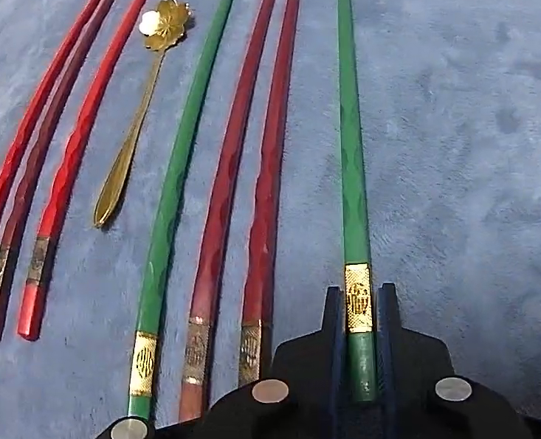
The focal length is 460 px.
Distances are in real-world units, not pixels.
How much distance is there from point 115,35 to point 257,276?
0.163m

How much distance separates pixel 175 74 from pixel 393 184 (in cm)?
11.2

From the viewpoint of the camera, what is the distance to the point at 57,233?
16.9 centimetres

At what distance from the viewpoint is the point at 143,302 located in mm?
143

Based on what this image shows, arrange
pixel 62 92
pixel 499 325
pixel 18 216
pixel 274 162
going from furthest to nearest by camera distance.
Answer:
pixel 62 92
pixel 18 216
pixel 274 162
pixel 499 325

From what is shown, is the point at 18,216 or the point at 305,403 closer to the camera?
the point at 305,403

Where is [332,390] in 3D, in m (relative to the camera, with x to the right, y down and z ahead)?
(0.010, 0.030, 0.077)

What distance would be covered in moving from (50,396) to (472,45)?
0.677 ft

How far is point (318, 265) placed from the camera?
13.6cm

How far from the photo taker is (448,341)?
0.373 ft

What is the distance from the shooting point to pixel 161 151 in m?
0.175

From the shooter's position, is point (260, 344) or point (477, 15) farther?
point (477, 15)

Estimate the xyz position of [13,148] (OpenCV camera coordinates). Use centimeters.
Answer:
(-13.0, -3.2, 20.0)

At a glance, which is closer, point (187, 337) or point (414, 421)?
point (414, 421)

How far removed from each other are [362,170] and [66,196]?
0.119m

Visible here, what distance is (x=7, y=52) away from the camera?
26.7cm

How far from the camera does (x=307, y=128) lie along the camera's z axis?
16.1cm

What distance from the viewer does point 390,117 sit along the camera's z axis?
0.501 feet

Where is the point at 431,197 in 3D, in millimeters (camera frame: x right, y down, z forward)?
(49, -7, 135)

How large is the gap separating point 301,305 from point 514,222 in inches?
2.69

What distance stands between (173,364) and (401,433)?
0.086 m

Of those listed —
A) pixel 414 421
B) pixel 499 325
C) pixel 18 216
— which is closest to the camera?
pixel 414 421

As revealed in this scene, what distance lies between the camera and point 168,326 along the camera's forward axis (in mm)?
140
